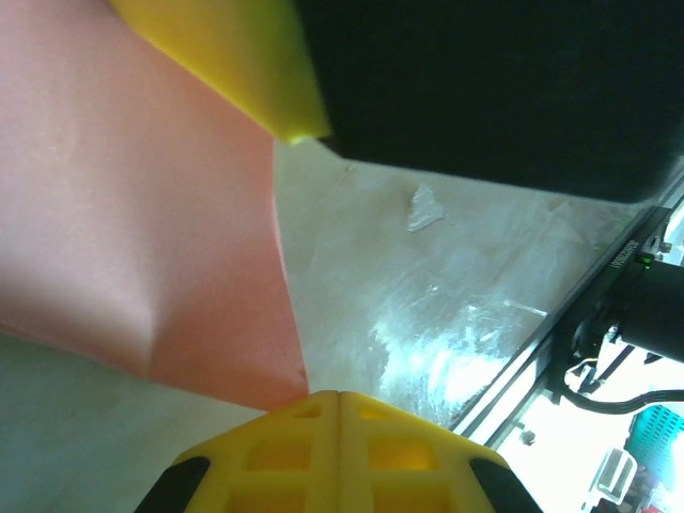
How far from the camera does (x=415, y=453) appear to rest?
0.235ft

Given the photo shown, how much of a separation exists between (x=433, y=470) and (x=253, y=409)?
0.047m

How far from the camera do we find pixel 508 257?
0.543 ft

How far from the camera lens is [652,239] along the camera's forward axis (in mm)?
321

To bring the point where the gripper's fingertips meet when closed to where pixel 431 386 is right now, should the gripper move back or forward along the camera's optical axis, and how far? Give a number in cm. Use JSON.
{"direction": "forward", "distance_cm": 5.8}

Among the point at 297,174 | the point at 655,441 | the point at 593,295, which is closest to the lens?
the point at 297,174

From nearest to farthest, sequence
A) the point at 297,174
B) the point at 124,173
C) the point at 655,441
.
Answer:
the point at 124,173, the point at 297,174, the point at 655,441

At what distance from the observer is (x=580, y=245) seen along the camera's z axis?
8.98 inches

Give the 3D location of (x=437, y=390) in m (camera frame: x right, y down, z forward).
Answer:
(0.038, 0.049, 0.157)

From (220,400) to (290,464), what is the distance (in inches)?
0.87

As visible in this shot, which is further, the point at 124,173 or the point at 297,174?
the point at 297,174

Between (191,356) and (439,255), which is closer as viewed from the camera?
(191,356)

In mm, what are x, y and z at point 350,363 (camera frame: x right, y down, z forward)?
(4, 28, 114)

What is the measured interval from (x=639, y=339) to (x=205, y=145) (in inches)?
12.46

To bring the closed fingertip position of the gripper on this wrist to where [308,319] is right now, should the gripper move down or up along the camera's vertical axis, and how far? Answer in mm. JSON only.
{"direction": "up", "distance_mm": 21}

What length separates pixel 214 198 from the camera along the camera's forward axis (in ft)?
0.239

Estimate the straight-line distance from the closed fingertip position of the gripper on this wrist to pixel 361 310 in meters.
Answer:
0.028

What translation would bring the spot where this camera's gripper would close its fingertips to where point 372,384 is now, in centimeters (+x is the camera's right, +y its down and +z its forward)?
(1.0, 0.3, 3.1)

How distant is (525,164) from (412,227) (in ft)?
0.250

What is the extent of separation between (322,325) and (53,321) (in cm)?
5.6

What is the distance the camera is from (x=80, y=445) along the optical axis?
69 millimetres

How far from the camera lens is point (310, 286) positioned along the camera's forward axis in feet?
0.313

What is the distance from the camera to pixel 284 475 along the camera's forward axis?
6.0 cm

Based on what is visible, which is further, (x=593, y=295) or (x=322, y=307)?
(x=593, y=295)

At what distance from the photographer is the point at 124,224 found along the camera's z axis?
0.210 ft

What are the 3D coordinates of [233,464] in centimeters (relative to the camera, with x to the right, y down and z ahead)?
(-1.5, 3.1, 6.3)

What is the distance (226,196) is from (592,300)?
254 mm
